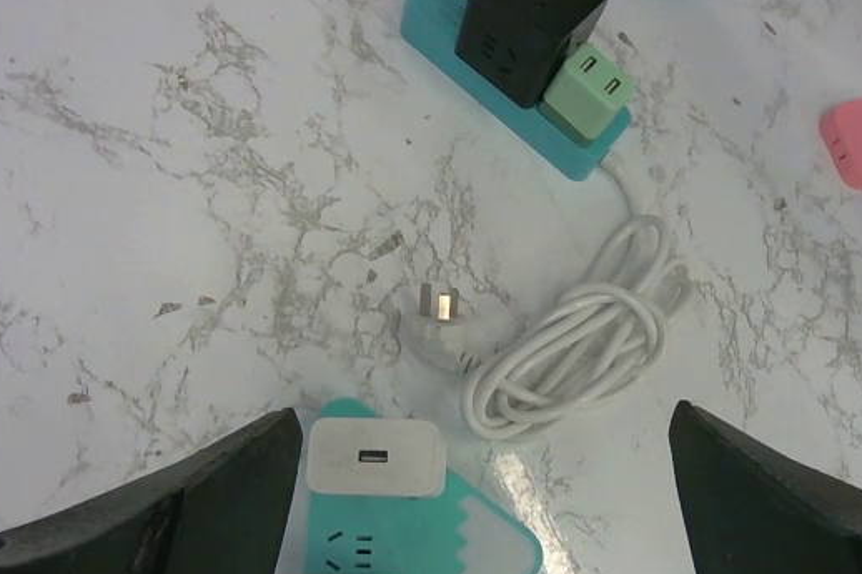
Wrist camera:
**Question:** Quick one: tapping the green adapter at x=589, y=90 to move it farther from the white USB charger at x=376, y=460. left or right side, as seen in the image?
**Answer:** left

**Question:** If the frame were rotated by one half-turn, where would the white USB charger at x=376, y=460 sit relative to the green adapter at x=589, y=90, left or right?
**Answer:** right

